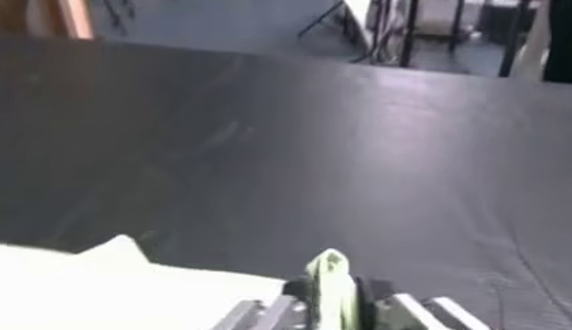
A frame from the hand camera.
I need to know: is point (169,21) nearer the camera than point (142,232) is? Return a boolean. False
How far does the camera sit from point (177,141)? Approximately 357 mm.
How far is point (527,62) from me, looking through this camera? Approximately 1424 mm.
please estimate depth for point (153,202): Approximately 292 mm.
